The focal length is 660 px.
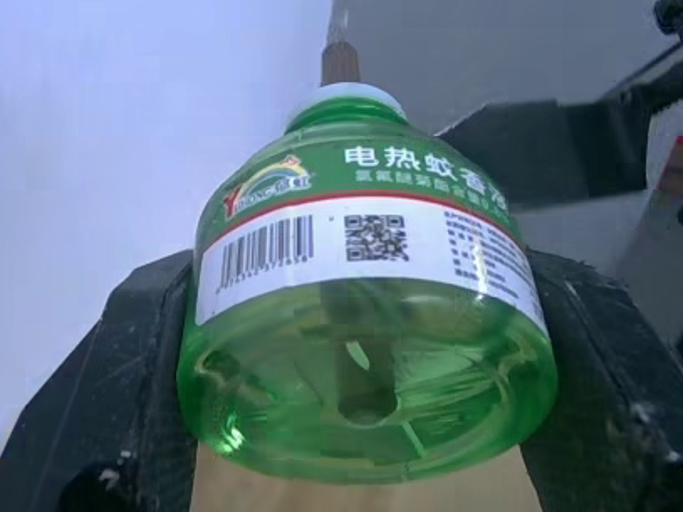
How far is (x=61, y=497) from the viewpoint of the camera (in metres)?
0.056

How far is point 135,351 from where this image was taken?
6.7 cm

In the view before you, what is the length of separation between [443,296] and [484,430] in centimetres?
2.4

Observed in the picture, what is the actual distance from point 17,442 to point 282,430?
30 millimetres

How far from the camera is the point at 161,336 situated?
7.0 cm

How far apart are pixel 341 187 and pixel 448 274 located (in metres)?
0.015

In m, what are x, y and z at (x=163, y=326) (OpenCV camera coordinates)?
(-0.019, 0.008, 0.071)

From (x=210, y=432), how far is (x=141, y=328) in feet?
0.053

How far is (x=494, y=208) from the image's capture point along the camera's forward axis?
0.079 metres

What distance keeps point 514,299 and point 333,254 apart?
0.019m

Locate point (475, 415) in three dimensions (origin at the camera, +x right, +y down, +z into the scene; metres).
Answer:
(0.015, 0.018, 0.079)

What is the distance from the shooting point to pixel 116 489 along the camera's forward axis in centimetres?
5.8

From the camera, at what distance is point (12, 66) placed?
0.818 feet

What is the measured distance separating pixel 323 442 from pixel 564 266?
3.6 cm

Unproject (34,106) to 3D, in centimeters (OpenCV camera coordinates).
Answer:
(-13.0, -6.3, 26.8)

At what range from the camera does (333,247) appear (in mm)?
65

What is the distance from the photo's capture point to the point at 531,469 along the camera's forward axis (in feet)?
0.277

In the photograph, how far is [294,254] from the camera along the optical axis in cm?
6.6
